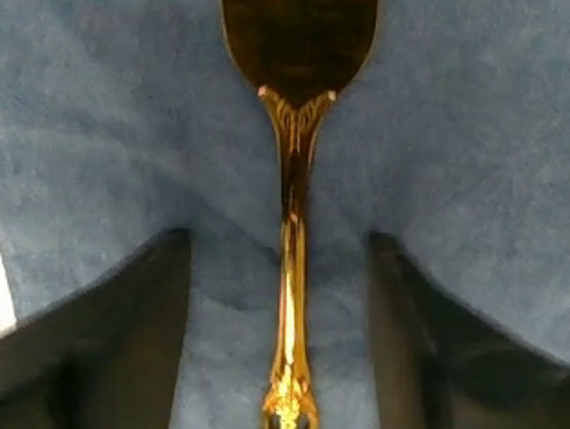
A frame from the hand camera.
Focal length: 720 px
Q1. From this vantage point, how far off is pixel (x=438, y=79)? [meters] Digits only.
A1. 0.125

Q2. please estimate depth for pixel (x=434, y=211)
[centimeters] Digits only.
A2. 14.4

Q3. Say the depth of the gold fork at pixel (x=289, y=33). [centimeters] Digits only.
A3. 12.1

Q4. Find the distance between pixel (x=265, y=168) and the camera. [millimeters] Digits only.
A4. 141

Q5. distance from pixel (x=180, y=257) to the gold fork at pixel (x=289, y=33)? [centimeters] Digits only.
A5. 5.4

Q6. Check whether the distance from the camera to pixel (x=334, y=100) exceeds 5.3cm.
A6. Yes.

